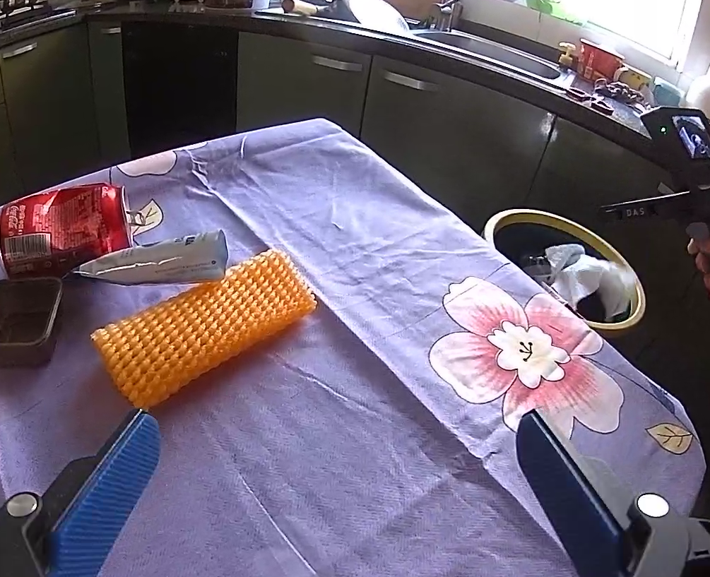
Input: The spot at (90, 81) closer than 80 cm to the lens?
Output: no
Input: Where along the depth axis is the spot at (613, 80), counting from the camera? Use cm.
Output: Maybe 90.5 cm.
Input: From the camera, how far is the spot at (1, 406)? Use cm.
Output: About 19.9 cm.
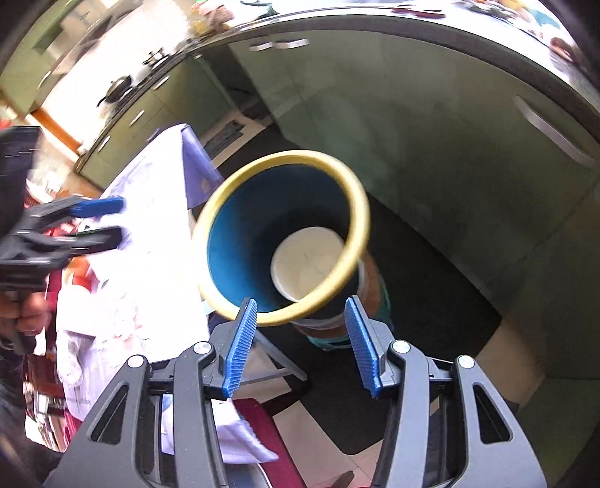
Input: The spot at (147, 103) closer than 75 cm to the lens?
Output: no
Input: Where along the depth axis is the spot at (336, 440), counting from the camera? Use cm.
Output: Maybe 62.8 cm.
Input: From the camera, how far is the spot at (362, 68)? Use cm.
Output: About 35.9 cm.
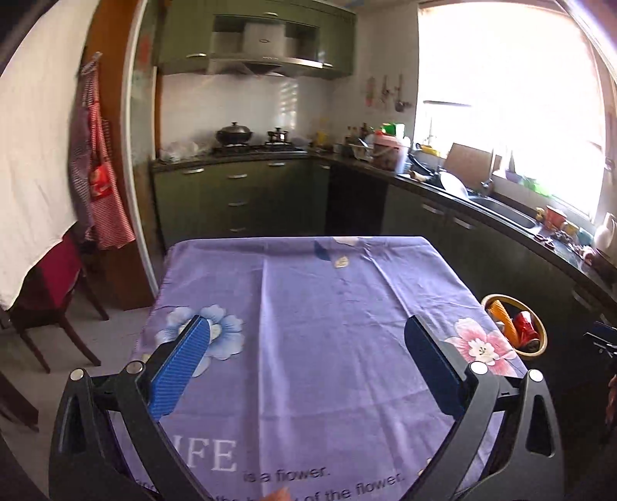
Input: The spot at (156, 217) closer than 79 cm to the lens?
Output: no
Input: Where along the depth axis is the spot at (373, 77), counting from the camera? Use cm.
Output: Maybe 163.6 cm.
Input: From the camera, how far is the spot at (122, 253)? Use cm.
Output: About 102.2 cm.
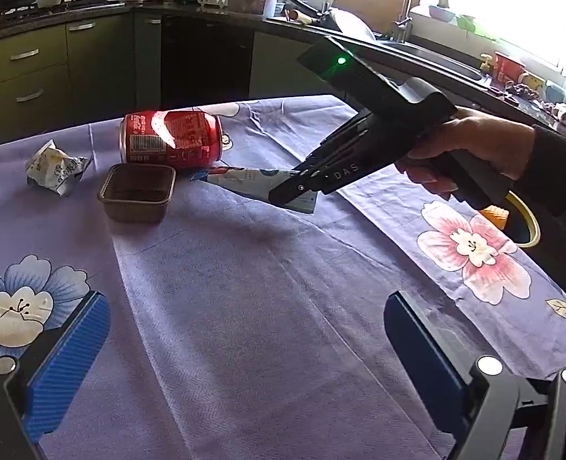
Input: The spot at (261, 351) closer than 10 cm to the lens?
Output: no
Input: Where along the depth axis is the spot at (288, 208), counting from the camera? Use cm.
Output: Maybe 33.6 cm.
Input: From the camera, how far is the spot at (200, 229)? Use cm.
Output: About 30.3 cm.
